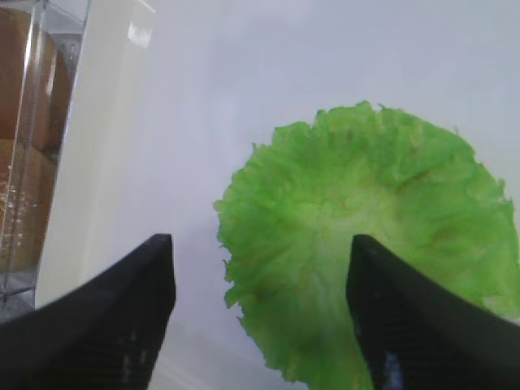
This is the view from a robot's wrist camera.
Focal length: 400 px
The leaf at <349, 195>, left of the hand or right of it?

right

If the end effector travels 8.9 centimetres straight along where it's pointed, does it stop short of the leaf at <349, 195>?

No.

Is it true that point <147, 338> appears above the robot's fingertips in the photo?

No.

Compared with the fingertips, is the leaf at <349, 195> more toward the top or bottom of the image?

Top.

